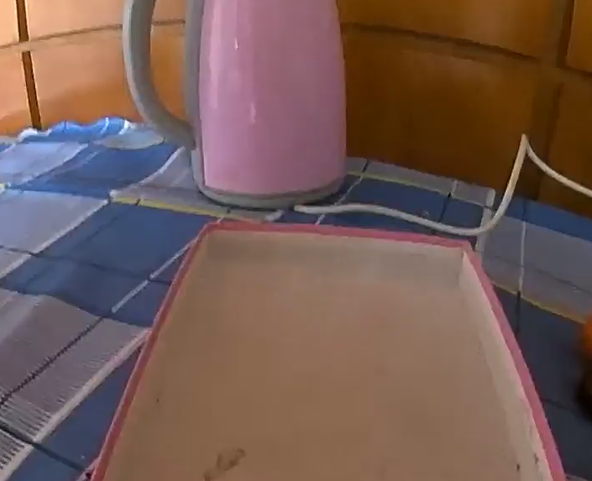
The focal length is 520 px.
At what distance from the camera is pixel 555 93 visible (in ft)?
1.606

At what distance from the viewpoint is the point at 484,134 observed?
1.771 feet

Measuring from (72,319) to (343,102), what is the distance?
0.296m

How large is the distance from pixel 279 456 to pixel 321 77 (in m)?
0.321

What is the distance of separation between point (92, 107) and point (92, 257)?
451 millimetres

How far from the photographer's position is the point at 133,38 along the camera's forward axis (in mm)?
392

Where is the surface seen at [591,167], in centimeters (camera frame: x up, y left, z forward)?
(9.9, -31.8, 49.8)

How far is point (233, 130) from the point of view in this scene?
0.430m

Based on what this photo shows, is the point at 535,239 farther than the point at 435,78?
No

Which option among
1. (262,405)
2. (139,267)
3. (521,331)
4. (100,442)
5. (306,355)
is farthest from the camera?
(139,267)

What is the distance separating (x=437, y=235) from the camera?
1.411 feet

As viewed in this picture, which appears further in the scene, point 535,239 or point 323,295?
point 535,239

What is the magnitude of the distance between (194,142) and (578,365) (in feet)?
1.168

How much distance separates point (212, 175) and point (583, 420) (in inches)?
13.80

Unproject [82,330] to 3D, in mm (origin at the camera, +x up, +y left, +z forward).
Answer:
(-51, 132, 298)

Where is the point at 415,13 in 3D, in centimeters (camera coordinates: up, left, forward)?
(25.5, -12.7, 51.6)

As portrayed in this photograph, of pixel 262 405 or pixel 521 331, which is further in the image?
pixel 521 331

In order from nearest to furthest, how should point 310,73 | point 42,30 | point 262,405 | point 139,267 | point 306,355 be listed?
point 262,405 < point 306,355 < point 139,267 < point 310,73 < point 42,30

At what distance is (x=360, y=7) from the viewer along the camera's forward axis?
0.538m

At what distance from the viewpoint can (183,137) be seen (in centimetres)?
45.0

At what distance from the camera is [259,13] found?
0.391 metres

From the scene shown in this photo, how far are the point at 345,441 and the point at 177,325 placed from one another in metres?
0.116

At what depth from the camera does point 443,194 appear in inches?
19.97
